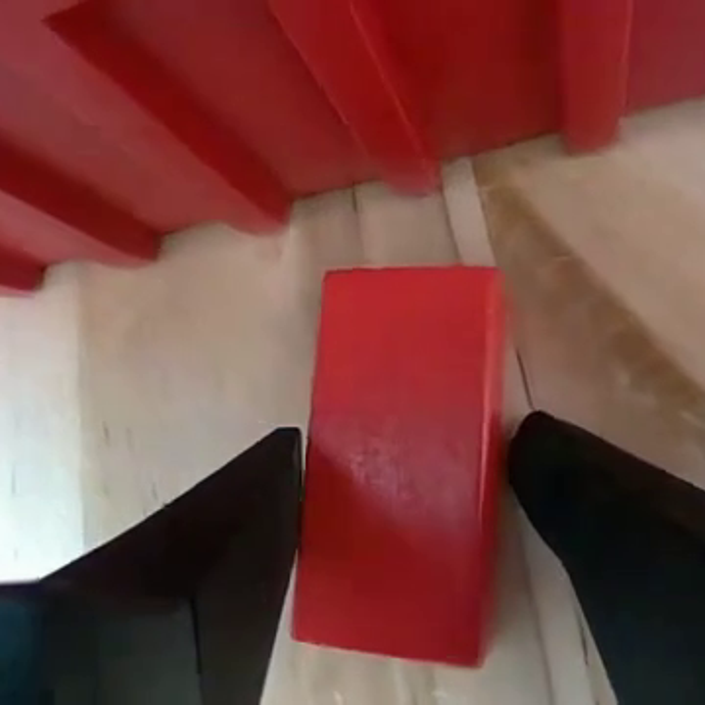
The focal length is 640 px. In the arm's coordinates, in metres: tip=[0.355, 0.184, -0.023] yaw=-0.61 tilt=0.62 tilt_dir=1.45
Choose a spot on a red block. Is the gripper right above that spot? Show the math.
Red block: at (400, 461)
Spot straight below the gripper: (442, 460)
Error right in the picture ≈ -0.004 m
Error up in the picture ≈ -0.001 m
Picture right, in the arm's axes = (cos(yaw), sin(yaw)) = (cos(-0.61), sin(-0.61)) = (0.820, -0.573)
Picture up, in the arm's axes = (-sin(yaw), cos(yaw)) = (0.573, 0.820)
Move = error right × picture right + error up × picture up = -0.004 × (0.820, -0.573) + (-0.001) × (0.573, 0.820) = (-0.004, 0.001) m
Target = tip + move = (0.355, 0.184) + (-0.004, 0.001) = (0.351, 0.185) m
Length of the move = √((-0.004)² + 0.001²) = 0.004 m
Lined up (within 0.02 m)? 0.004 < 0.02, so yes
